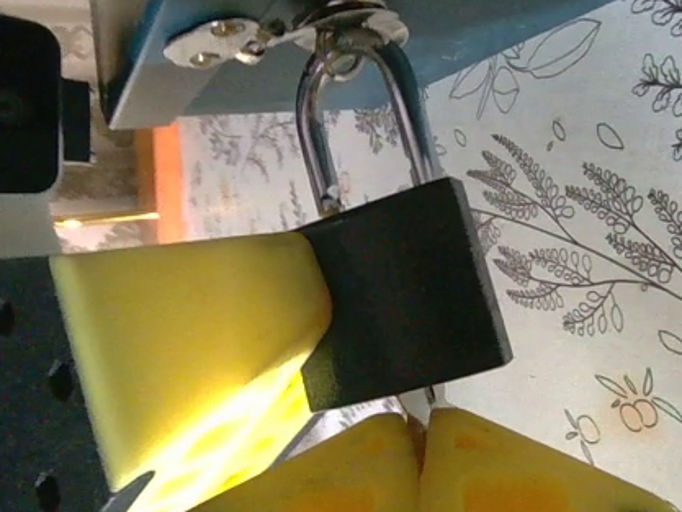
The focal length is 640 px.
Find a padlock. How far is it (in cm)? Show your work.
Pixel: (399, 288)
Edges: (323, 32), (413, 389)
Apparent size = √((413 - 323)² + (389 - 32)²) = 368 px
Physical size ≈ 5.5 cm
Depth = focal length · physical size / apparent size = 640 · 5.5 / 368 = 9.6 cm
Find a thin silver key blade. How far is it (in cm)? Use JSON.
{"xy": [432, 398], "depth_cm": 9.4}
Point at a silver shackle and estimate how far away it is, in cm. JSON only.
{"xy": [360, 120], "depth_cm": 20.4}
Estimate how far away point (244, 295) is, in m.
0.08
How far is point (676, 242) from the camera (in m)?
0.10
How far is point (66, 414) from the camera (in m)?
0.08
